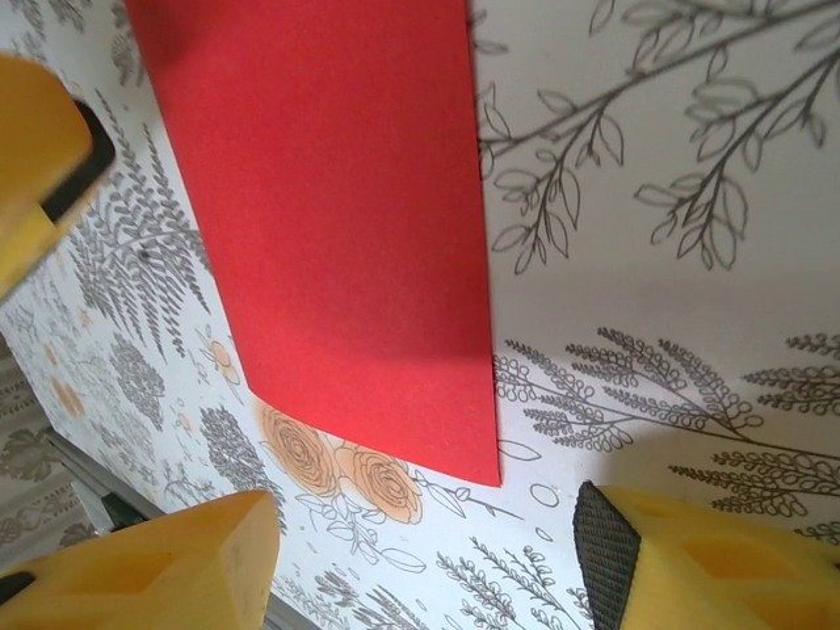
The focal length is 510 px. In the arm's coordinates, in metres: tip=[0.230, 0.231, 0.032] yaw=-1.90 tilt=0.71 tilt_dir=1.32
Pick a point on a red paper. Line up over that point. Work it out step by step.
Red paper: pixel (319, 118)
Going straight down, the gripper lands at: (499, 442)
Gap right in the picture ≈ -0.044 m
Gap up in the picture ≈ 0.062 m
Picture right, in the arm's axes = (cos(yaw), sin(yaw)) = (cos(-1.90), sin(-1.90)) = (-0.323, -0.946)
Picture up, in the arm's axes = (-sin(yaw), cos(yaw)) = (0.946, -0.323)
Move = gap right × picture right + gap up × picture up = -0.044 × (-0.323, -0.946) + 0.062 × (0.946, -0.323) = (0.073, 0.022) m
Goal = tip + move = (0.230, 0.231) + (0.073, 0.022) = (0.303, 0.253) m
Distance to move = √(0.073² + 0.022²) = 0.076 m
Lined up to begin with (within 0.02 m)? 0.076 ≥ 0.02, so no
